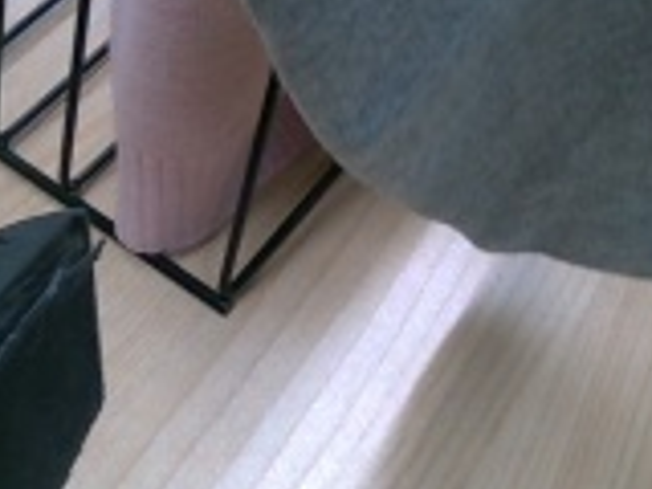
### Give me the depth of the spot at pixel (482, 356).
250 mm

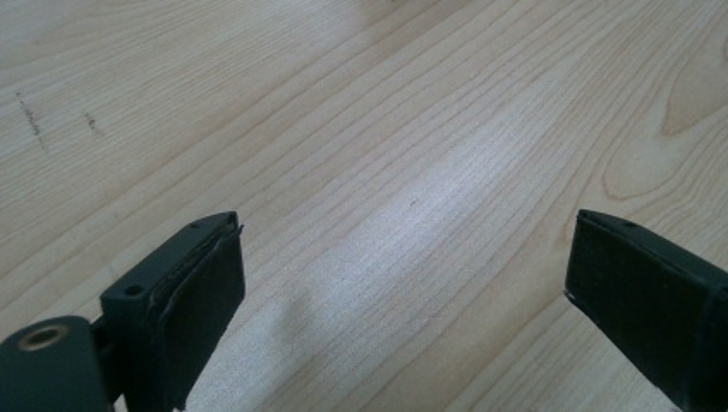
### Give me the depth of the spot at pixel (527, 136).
158 mm

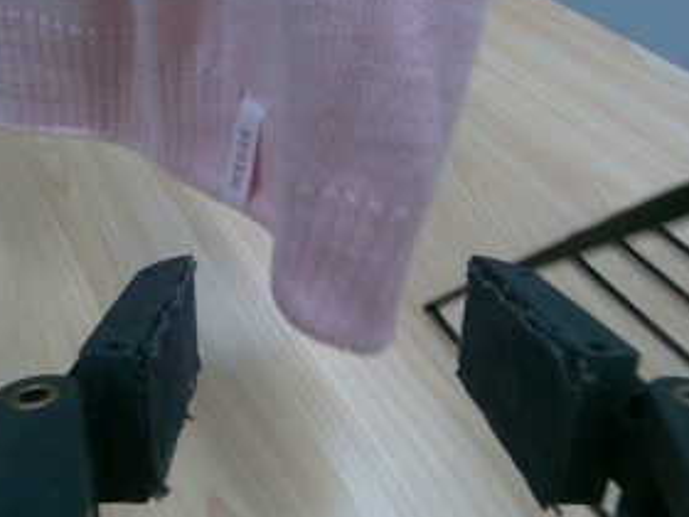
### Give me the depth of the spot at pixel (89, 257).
286 mm

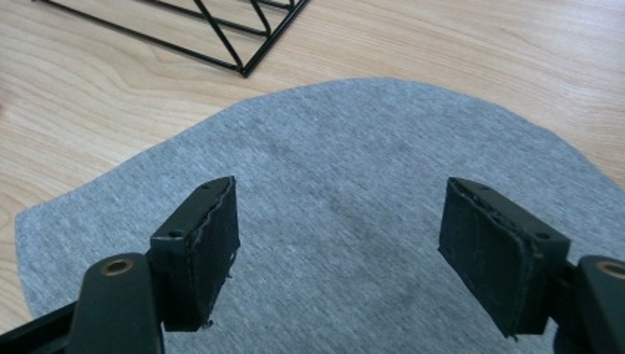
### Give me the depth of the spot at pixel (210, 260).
77 mm

